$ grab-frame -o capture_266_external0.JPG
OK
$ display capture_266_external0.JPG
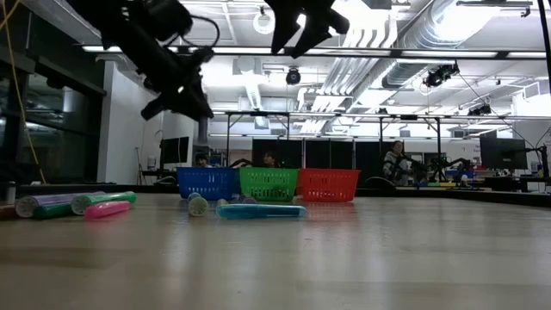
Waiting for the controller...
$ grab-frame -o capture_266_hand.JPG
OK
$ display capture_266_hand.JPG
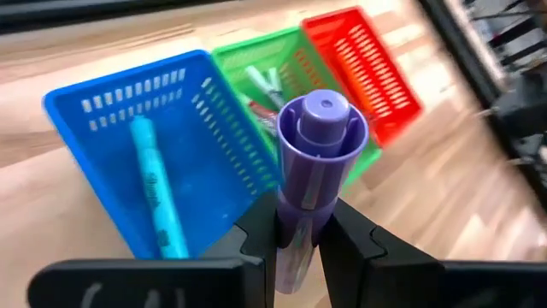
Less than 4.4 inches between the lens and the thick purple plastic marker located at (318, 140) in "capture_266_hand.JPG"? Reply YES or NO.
YES
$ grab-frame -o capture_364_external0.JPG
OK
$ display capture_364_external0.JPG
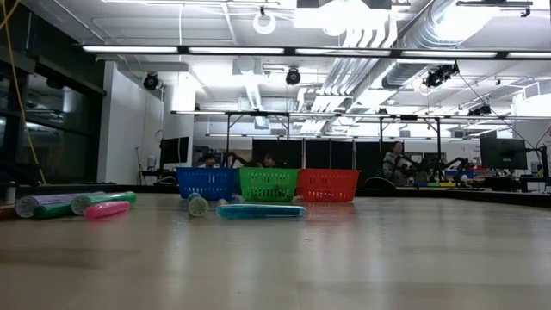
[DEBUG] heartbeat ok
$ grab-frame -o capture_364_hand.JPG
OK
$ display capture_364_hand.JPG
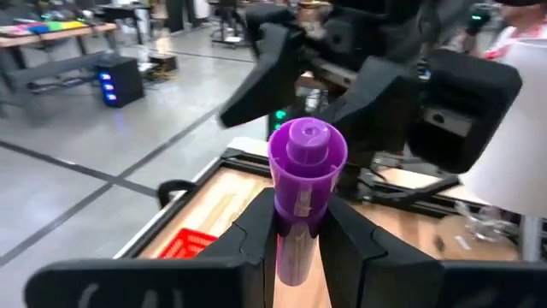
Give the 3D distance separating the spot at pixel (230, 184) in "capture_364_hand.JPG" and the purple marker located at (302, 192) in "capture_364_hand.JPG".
28.0 inches
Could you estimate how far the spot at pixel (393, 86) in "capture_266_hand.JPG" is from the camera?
13.5 inches
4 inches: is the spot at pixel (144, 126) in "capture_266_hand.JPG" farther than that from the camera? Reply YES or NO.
YES
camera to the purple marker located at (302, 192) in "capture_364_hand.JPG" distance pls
2.8 inches
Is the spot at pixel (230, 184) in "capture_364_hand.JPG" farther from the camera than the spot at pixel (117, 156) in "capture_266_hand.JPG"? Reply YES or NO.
YES
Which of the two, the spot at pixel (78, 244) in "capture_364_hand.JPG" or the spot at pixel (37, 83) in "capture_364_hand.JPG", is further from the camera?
the spot at pixel (37, 83) in "capture_364_hand.JPG"
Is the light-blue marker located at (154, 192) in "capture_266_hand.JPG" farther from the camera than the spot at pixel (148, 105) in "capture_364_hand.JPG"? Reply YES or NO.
NO
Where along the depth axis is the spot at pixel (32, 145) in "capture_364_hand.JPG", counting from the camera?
97.6 inches
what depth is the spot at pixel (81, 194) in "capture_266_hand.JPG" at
7.8 inches
